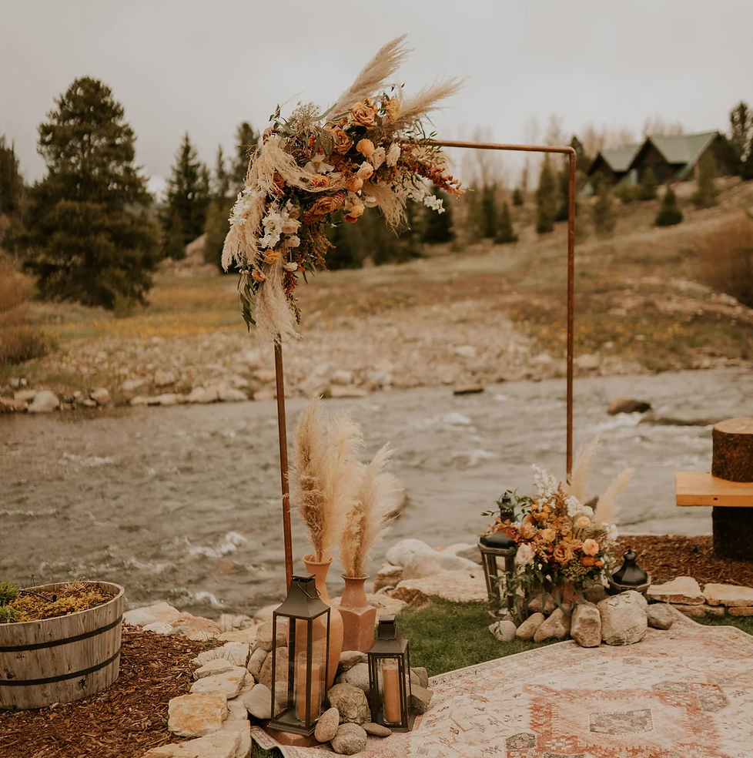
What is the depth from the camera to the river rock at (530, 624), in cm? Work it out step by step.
Edges: (519, 638), (543, 614)
Physical span across the line of sight: about 16.8 cm
Span in pixels = sqrt((543 - 519)^2 + (638 - 614)^2) = 34 px
Focal length: about 780 px
Depth = focal length * physical span / span in pixels = 780 * 16.8 / 34 = 385.4 cm
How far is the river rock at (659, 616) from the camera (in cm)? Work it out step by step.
Edges: (646, 616), (675, 616)
Physical span across the line of sight: about 14.1 cm
Span in pixels = 675 - 646 = 29 px
Depth = focal length * physical span / span in pixels = 780 * 14.1 / 29 = 379.2 cm
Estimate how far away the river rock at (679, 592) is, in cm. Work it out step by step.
Edges: (646, 592), (702, 593)
Physical span across the line of sight: about 29.8 cm
Span in pixels = sqrt((702 - 646)^2 + (593 - 592)^2) = 56 px
Depth = focal length * physical span / span in pixels = 780 * 29.8 / 56 = 415.1 cm
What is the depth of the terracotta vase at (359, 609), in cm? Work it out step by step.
Edges: (358, 577), (355, 650)
Physical span across the line of sight: about 31.4 cm
Span in pixels = sqrt((358 - 355)^2 + (650 - 577)^2) = 73 px
Depth = focal length * physical span / span in pixels = 780 * 31.4 / 73 = 335.5 cm
